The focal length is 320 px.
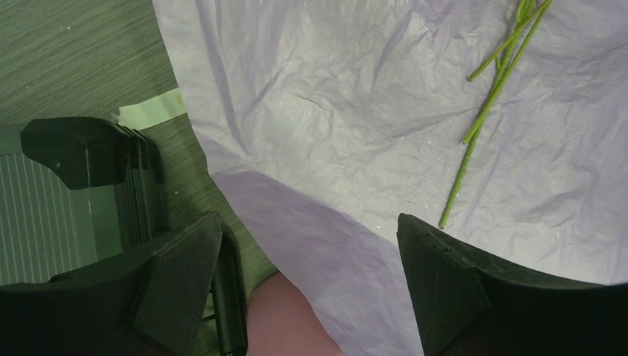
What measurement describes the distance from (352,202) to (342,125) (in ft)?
0.254

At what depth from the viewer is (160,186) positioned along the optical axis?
294 millimetres

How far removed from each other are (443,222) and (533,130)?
0.461 feet

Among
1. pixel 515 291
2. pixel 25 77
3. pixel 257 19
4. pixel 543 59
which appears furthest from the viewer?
pixel 543 59

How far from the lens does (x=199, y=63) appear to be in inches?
9.83

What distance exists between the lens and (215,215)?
14.5 cm

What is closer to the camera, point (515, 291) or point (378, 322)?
point (515, 291)

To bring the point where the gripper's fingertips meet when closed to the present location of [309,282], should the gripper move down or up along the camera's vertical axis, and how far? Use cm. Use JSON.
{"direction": "down", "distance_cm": 5.5}

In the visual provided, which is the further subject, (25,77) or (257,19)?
(25,77)

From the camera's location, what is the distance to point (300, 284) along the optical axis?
0.219 meters

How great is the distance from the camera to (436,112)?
1.084 ft

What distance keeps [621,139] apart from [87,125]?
1.672 ft

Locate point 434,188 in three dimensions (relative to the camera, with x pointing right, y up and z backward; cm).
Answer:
(12.5, -1.0, -33.2)

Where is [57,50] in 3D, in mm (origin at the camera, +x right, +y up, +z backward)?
(-247, 123, -304)

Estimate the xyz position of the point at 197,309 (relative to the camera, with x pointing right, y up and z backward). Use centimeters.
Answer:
(-4.4, -4.9, -11.9)

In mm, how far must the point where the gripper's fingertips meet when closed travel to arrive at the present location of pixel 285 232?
114

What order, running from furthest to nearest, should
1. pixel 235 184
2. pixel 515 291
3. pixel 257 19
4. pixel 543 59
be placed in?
pixel 543 59 → pixel 235 184 → pixel 257 19 → pixel 515 291

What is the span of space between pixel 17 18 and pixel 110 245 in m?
0.260

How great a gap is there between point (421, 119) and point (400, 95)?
1.31 inches

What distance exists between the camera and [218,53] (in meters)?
0.250

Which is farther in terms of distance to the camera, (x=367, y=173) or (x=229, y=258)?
(x=367, y=173)

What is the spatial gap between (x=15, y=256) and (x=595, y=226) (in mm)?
519

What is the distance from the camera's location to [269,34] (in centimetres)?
26.9

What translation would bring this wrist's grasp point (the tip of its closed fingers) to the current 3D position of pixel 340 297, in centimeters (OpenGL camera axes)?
(2.3, -6.9, -8.5)

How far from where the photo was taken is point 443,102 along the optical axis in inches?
13.02

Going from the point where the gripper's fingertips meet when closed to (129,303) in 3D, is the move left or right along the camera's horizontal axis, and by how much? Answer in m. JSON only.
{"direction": "left", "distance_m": 0.041}

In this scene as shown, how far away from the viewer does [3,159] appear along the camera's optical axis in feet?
0.671
